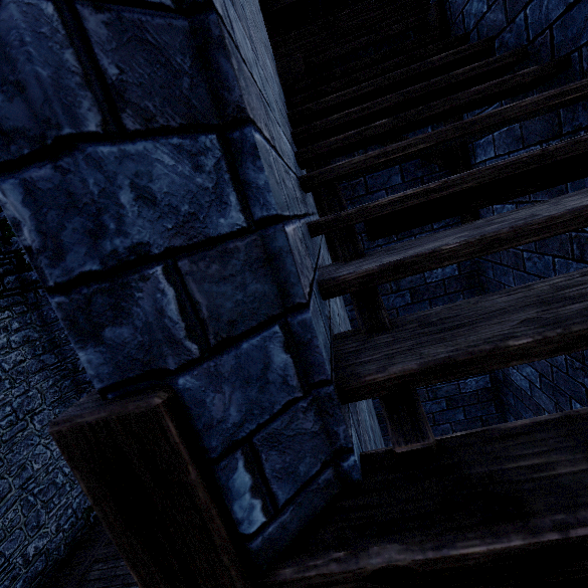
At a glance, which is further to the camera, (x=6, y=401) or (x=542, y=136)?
(x=6, y=401)

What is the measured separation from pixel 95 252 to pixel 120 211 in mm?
78

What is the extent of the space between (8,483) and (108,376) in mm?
11137

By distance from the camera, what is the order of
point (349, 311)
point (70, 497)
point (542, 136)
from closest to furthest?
point (542, 136) < point (349, 311) < point (70, 497)

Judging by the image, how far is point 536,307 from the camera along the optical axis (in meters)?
0.82

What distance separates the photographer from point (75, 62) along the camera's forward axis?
1.56 ft

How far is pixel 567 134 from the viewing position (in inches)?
71.1

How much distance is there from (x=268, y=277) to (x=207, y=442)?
329 millimetres

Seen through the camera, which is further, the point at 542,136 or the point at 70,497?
the point at 70,497

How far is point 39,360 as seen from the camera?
9801mm

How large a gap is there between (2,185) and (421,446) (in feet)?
3.03

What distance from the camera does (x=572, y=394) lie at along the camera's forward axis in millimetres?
2366

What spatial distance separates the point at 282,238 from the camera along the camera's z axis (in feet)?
2.15

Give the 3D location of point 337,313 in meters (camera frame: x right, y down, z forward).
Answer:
(0.23, 0.11, 1.72)

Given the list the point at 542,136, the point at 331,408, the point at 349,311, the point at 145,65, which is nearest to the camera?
the point at 145,65

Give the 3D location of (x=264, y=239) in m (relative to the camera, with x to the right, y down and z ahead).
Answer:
(-0.06, -0.11, 0.66)

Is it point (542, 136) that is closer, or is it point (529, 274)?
point (542, 136)

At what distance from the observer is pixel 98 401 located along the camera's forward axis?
58cm

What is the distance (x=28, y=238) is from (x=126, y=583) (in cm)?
1038

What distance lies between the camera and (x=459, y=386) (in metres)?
3.85

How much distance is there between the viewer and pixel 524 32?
1.94 metres

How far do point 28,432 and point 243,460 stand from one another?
11487 mm

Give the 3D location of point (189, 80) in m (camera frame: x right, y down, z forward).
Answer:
(-0.18, -0.37, 0.57)
